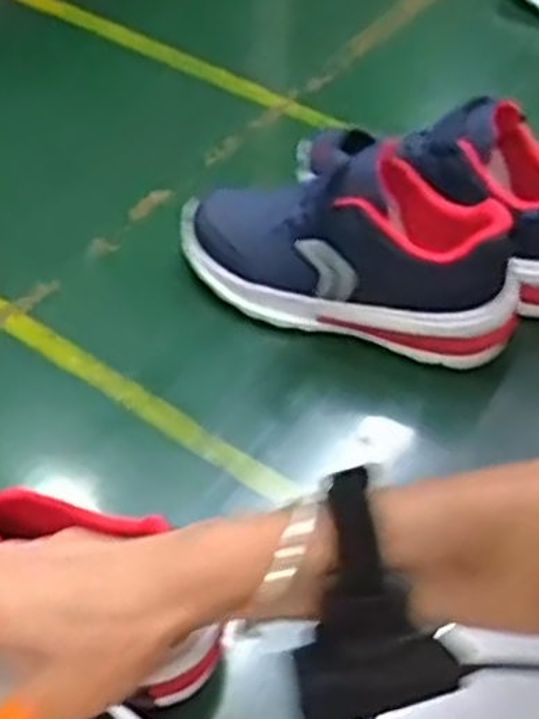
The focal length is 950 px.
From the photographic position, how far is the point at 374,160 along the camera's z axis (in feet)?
2.088

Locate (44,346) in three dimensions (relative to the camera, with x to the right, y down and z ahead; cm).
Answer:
(-16.3, -0.8, 67.9)

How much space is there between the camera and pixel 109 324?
0.714 metres

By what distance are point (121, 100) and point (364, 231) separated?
0.457 m

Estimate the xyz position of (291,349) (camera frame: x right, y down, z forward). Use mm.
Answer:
(15, -6, 690)

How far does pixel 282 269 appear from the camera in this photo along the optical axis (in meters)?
0.670

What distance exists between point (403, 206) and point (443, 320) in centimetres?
8.5

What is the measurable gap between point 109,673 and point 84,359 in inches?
14.13

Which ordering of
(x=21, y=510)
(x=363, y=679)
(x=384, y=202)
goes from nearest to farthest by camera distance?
(x=363, y=679)
(x=21, y=510)
(x=384, y=202)

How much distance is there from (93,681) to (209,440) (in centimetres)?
29.2

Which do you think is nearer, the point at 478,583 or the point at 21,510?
the point at 478,583

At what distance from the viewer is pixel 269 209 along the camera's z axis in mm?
675

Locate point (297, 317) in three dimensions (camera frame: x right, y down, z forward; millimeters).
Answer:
(19, -29, 684)

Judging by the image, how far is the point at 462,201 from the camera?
67.6 centimetres

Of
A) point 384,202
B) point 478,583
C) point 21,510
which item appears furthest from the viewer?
point 384,202

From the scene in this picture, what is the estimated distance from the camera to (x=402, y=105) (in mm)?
1196

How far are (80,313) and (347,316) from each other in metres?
0.198

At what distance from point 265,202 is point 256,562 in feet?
1.296

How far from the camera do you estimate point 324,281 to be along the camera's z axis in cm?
66.1

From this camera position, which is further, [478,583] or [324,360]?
[324,360]

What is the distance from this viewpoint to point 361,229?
630mm

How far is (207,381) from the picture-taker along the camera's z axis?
699 mm

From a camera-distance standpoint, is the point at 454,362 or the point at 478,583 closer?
the point at 478,583
